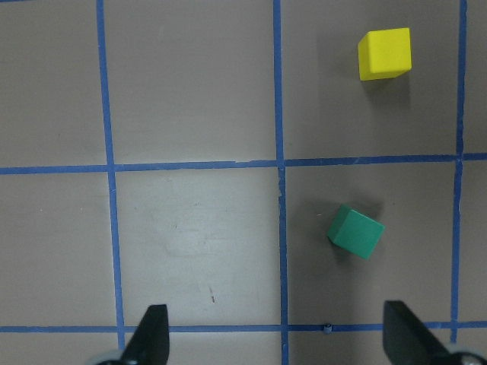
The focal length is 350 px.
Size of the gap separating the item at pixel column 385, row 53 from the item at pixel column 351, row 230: 0.163m
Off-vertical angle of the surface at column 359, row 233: 88°
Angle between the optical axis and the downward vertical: 6°
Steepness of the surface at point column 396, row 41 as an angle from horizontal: 1°
